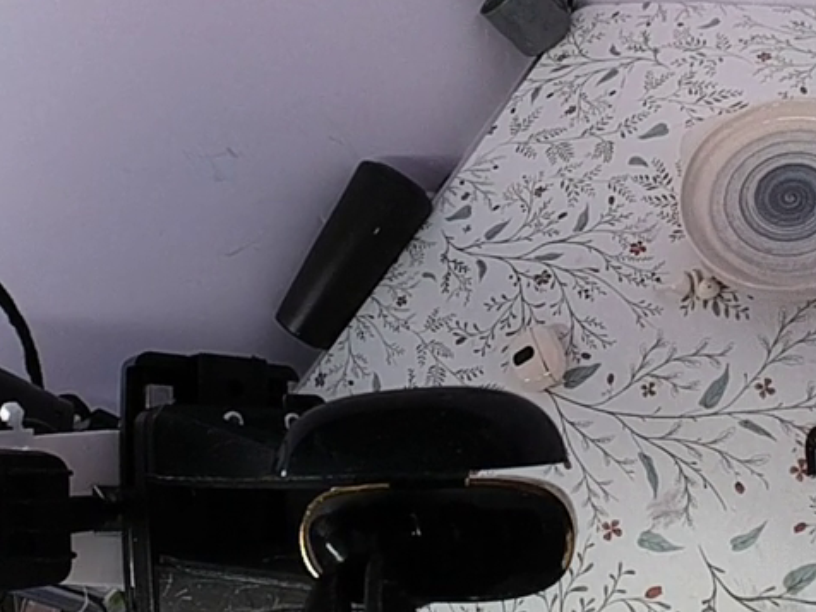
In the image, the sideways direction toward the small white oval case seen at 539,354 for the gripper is right.
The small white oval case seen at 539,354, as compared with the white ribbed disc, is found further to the left in the image.
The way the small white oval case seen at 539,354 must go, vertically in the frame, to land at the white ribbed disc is up.
